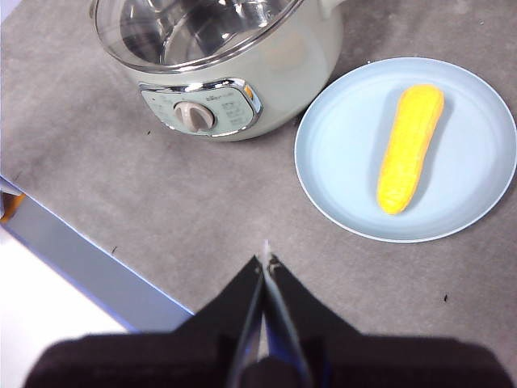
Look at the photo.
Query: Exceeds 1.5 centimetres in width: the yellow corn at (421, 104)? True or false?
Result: True.
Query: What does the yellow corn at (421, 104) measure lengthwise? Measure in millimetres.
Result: That's around 130 millimetres.
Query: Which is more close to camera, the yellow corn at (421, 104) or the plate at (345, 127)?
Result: The yellow corn is nearer.
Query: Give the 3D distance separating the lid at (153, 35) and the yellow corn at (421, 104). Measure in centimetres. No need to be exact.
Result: approx 31 centimetres
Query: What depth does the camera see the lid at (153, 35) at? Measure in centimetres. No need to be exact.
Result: The camera is 44 centimetres from the lid at (153, 35).
